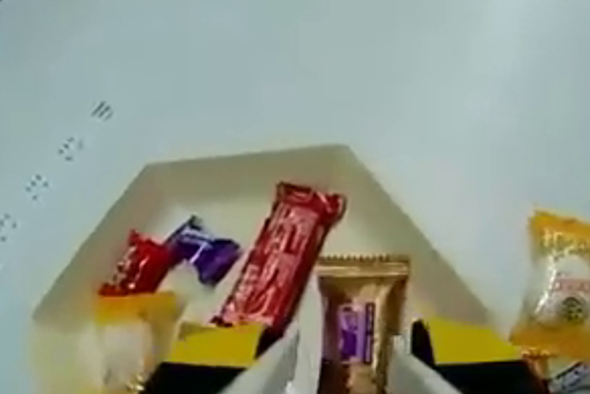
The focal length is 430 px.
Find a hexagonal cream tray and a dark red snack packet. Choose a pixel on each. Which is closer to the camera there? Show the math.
Hexagonal cream tray: at (229, 190), depth ≈ 22.3 cm
Dark red snack packet: at (281, 255), depth ≈ 18.9 cm
Comparison: 18.9 < 22.3
Answer: dark red snack packet
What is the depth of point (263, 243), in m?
0.19
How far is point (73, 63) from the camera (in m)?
0.37
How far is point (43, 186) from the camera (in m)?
0.26
